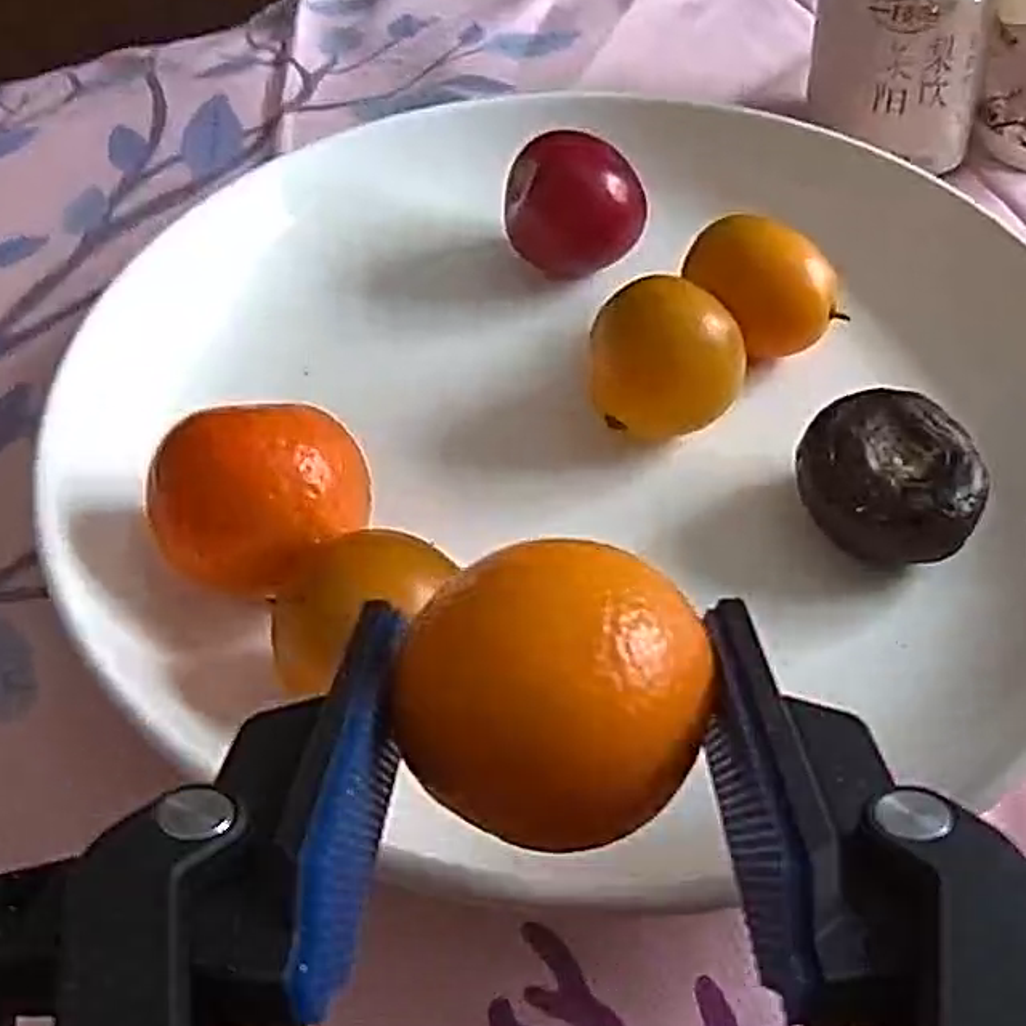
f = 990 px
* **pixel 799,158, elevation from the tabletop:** 0.9 inches
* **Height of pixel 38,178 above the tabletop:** 0.0 inches
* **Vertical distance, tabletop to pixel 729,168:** 0.7 inches
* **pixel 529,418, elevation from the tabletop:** 0.0 inches
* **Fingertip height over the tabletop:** 2.3 inches
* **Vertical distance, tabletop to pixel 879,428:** 1.1 inches
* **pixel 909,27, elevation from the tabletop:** 2.2 inches
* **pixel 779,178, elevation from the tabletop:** 0.7 inches
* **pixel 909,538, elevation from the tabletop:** 0.7 inches
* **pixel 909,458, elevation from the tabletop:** 1.1 inches
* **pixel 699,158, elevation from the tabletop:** 0.7 inches
